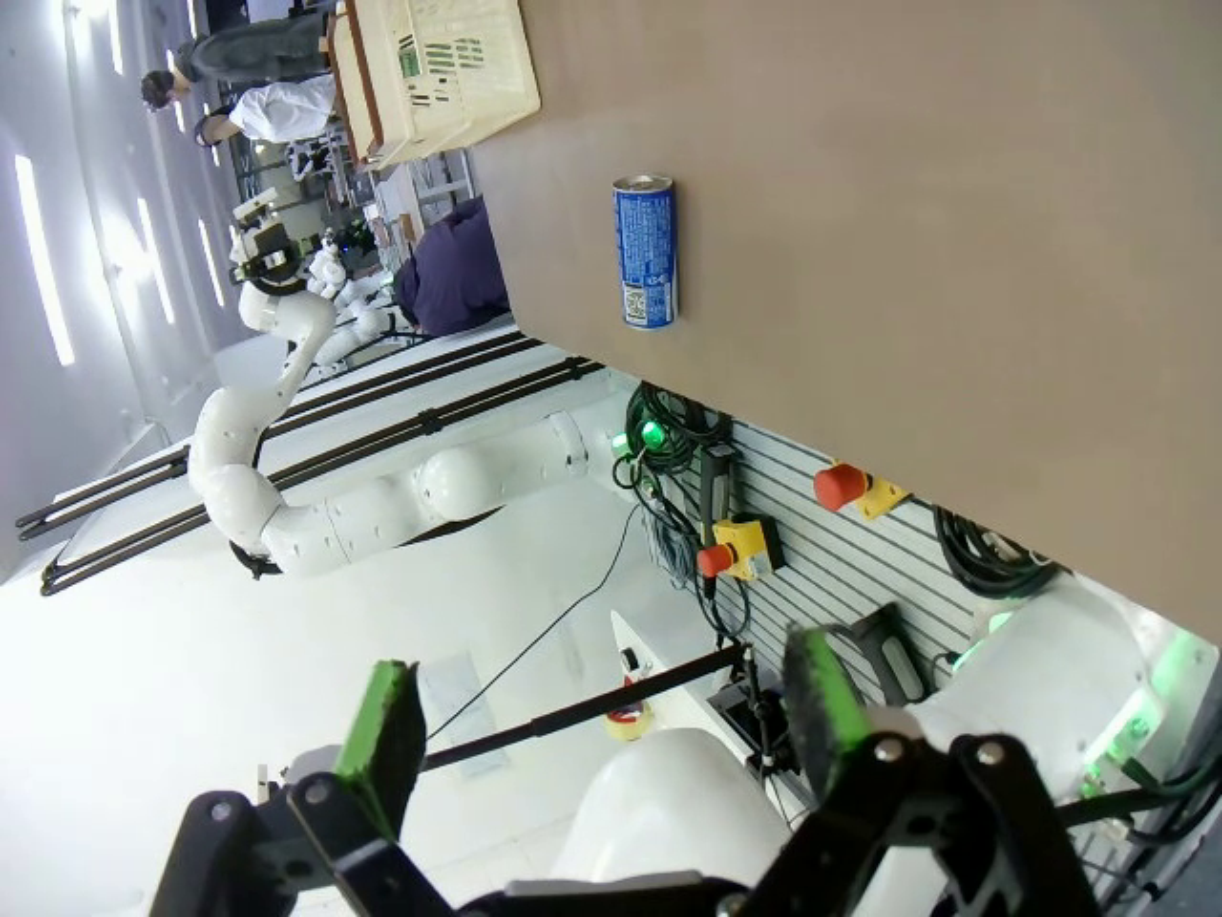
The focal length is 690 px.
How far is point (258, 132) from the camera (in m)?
2.950
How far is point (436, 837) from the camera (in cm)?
165.8
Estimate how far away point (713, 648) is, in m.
1.221
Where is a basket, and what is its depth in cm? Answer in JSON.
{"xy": [451, 75], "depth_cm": 69.7}
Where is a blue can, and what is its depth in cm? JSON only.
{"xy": [646, 239], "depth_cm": 57.1}
